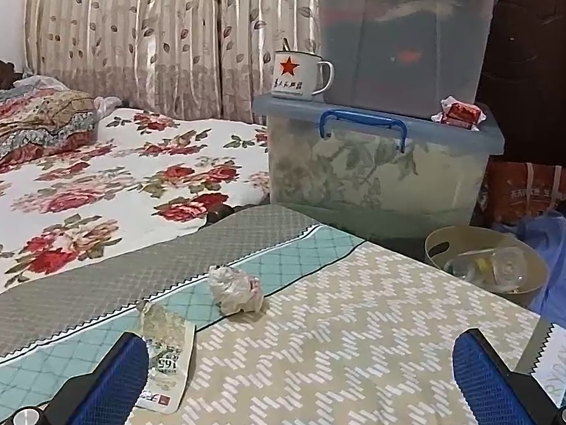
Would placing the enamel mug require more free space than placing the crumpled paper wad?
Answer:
Yes.
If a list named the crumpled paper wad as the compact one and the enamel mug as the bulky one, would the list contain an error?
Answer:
No.
